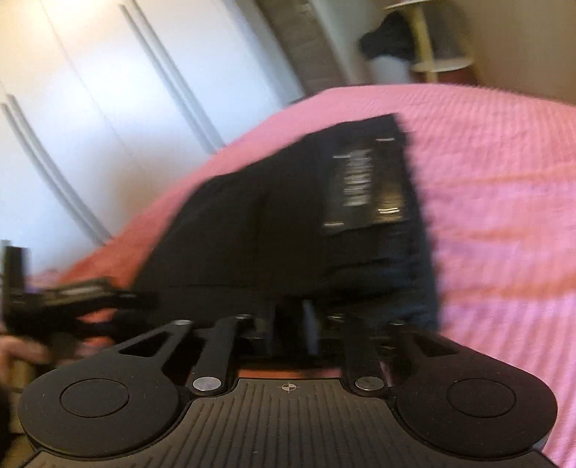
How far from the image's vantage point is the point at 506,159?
0.22m

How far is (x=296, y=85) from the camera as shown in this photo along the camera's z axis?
3.08 m

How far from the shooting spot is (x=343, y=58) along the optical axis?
2.22m

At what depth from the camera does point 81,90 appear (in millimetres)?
965

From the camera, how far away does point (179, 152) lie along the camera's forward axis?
4.293ft

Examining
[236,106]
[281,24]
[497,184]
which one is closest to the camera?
[497,184]

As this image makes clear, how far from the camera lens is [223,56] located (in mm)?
1238

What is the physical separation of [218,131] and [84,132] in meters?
0.73

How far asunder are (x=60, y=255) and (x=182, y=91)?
1.10 metres

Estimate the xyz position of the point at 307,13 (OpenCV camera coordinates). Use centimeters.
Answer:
(18.7, -219.8, 207.9)

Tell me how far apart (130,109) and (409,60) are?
1.66m

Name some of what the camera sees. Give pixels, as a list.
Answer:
- pants (287, 222)

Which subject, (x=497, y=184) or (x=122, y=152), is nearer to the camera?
(x=497, y=184)

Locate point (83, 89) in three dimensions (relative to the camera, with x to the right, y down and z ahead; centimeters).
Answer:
(-104.2, -75.1, 97.0)

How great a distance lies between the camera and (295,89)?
10.126 ft

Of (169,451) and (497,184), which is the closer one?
(169,451)

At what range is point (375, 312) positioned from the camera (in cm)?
13.2

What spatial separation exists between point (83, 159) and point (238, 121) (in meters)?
0.86
